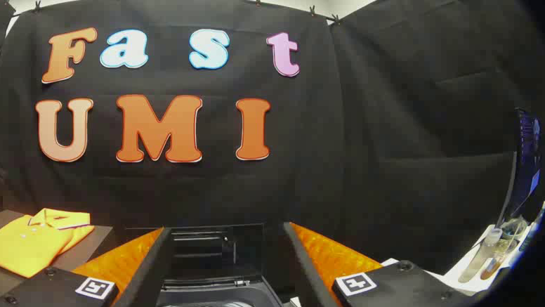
Does the point at (x=343, y=40) appear deeper in the image than the point at (x=159, y=152)? Return a boolean. Answer: true
what is distance of the point at (x=102, y=68) to the camera
Give it in metres. Answer: roughly 0.723 m
Next, the distance between the point at (x=239, y=17) and the point at (x=102, y=68). Give it in metres. Answer: roughly 0.783 m
I want to know how far the point at (x=103, y=91) is from the point at (x=349, y=187). Give it in metres. Answer: roughly 1.379 m
